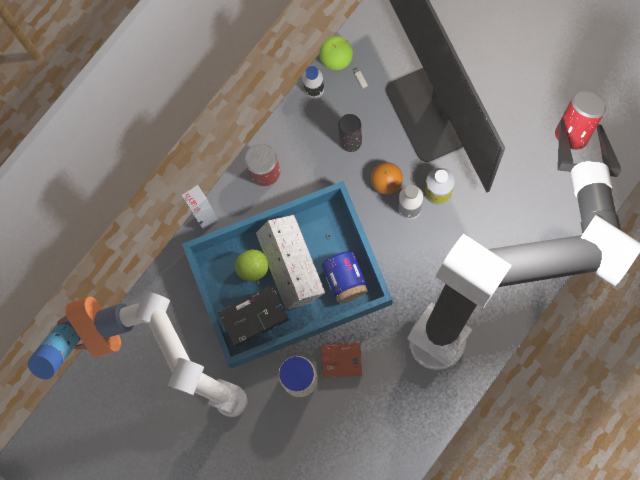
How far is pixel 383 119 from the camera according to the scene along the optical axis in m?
2.782

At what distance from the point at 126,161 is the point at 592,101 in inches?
53.38

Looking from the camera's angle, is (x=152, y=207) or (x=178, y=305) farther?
(x=152, y=207)

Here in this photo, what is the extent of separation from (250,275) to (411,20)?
0.676 meters

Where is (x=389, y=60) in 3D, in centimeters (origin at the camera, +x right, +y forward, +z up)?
(16.9, 281.5, 43.7)

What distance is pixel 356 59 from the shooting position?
2.820 meters

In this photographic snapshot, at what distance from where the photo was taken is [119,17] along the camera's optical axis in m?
3.542

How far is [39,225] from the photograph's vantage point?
2.956 metres

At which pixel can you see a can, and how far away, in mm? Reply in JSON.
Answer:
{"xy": [350, 132], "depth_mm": 2638}

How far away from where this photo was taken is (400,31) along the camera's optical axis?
9.287 ft

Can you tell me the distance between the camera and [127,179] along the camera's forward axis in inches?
129.35

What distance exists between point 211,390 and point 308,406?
33.4 cm

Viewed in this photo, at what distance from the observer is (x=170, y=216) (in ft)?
11.130

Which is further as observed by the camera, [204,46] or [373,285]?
[204,46]

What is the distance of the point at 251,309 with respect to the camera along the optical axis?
8.423 ft

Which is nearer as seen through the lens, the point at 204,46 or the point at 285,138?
the point at 285,138

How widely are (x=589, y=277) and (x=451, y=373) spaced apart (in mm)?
829

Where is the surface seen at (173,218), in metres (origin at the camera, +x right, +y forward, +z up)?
(-0.430, 3.391, 0.063)
